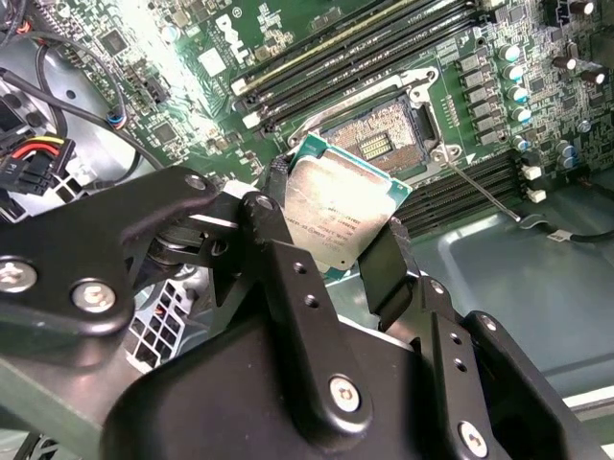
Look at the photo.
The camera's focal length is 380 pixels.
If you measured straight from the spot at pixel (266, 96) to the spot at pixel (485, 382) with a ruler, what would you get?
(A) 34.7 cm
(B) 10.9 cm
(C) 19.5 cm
(C) 19.5 cm
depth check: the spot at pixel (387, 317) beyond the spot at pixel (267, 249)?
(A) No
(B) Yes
(B) Yes
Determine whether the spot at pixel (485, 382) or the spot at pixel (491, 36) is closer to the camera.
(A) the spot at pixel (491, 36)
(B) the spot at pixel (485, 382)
(B) the spot at pixel (485, 382)
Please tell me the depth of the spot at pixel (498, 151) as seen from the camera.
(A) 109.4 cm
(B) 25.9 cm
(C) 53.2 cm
(B) 25.9 cm
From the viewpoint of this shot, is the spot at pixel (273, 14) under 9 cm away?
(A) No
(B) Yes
(A) No
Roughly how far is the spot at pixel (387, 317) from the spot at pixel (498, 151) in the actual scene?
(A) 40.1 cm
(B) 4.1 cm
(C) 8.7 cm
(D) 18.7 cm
(D) 18.7 cm
